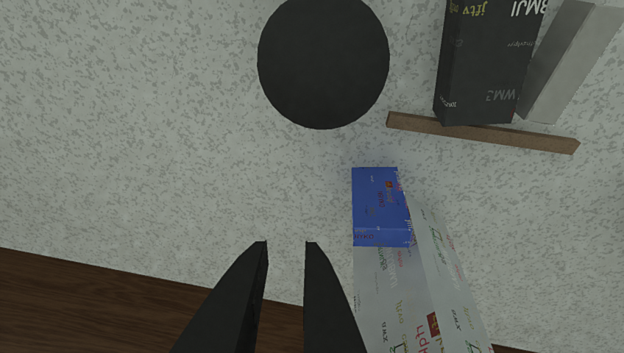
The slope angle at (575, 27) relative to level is 89 deg.
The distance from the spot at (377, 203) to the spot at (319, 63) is 0.10 metres.
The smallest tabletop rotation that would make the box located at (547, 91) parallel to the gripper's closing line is 83 deg.
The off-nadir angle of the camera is 36 deg.
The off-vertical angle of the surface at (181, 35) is 90 deg.
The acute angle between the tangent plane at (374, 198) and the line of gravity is 0 deg.
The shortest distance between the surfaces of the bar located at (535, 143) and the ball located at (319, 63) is 0.03 metres.
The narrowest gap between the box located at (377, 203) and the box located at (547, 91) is 0.08 metres.
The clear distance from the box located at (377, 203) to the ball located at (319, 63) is 0.05 metres.
